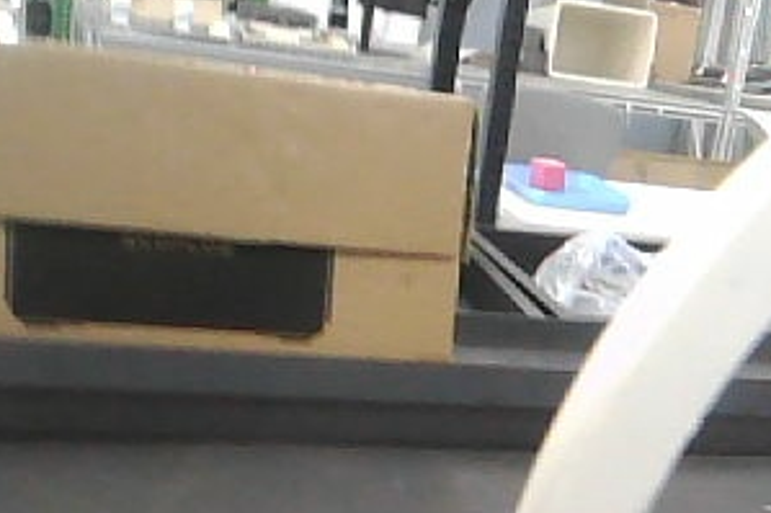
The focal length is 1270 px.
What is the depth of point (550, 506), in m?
0.10
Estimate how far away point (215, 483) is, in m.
0.93
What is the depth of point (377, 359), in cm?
100.9
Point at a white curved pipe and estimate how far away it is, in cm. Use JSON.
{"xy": [715, 290], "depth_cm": 9.1}
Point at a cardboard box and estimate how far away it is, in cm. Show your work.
Pixel: (39, 192)
Edges: (135, 341), (159, 58)
Span in pixels = √((159 - 135)² + (341 - 58)²) = 284 px
Real span ≈ 21.1 cm
Distance from the camera = focal length × real span / span in pixels = 1270 × 21.1 / 284 = 94.4 cm
